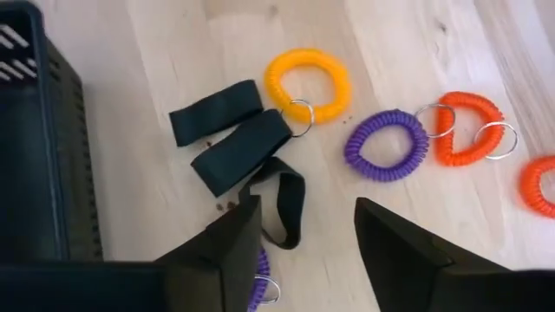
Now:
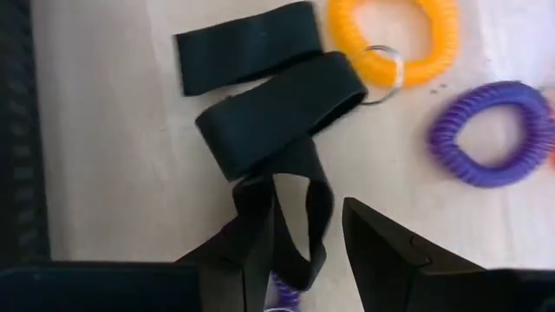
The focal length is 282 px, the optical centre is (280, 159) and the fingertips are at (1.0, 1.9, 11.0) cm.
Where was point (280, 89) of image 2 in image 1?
[239, 139]
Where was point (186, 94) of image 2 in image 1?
[179, 145]
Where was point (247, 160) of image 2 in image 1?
[226, 184]
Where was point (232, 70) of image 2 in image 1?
[207, 128]
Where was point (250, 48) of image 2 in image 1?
[216, 113]
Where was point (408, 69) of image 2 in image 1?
[319, 112]
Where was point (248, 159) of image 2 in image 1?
[227, 184]
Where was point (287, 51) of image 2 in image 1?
[240, 111]
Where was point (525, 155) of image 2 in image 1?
[411, 157]
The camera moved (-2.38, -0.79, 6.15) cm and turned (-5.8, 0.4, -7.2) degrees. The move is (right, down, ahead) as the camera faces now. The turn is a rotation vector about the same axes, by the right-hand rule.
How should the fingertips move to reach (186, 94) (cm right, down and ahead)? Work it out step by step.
Match in image 1: (179, 145)
Lens distortion: small, but the parallax is too slight for a reliable depth
Depth by eye: about 10.5 cm
Right of the camera = (x - centre x) * depth / focal length = (186 - 280) * 10.5 / 282 = -3.5 cm
Down from the camera = (y - centre y) * depth / focal length = (94 - 159) * 10.5 / 282 = -2.4 cm
From the fingertips = (right, down, depth) - fingertips = (-3.5, -2.4, 10.5) - (1.0, 1.9, 11.0) = (-4.5, -4.3, -0.5) cm
Would closing now pinch that exact spot? no
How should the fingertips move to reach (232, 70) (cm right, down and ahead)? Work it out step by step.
Match in image 1: (207, 128)
Lens distortion: small
With the camera's turn undone = (207, 128) rotated by (5.8, -0.4, 7.2) degrees = (210, 89)
Shift in x = 210 - 232 = -22 px
Pixels from centre = 210 - 280 = -70 px
Depth = (focal length * move right - pixels from centre * move ahead) / shift = (282 * (-2.38) - (-70) * 6.15) / (-22) = (-671.16 - (-430.5)) / (-22) = -240.66 / (-22) = 10.9 cm
Right of the camera = (x - centre x) * depth / focal length = (232 - 280) * 10.9 / 282 = -1.9 cm
Down from the camera = (y - centre y) * depth / focal length = (70 - 159) * 10.9 / 282 = -3.4 cm
From the fingertips = (right, down, depth) - fingertips = (-1.9, -3.4, 10.9) - (1.0, 1.9, 11.0) = (-2.9, -5.3, -0.1) cm
Would closing now pinch that exact spot? no
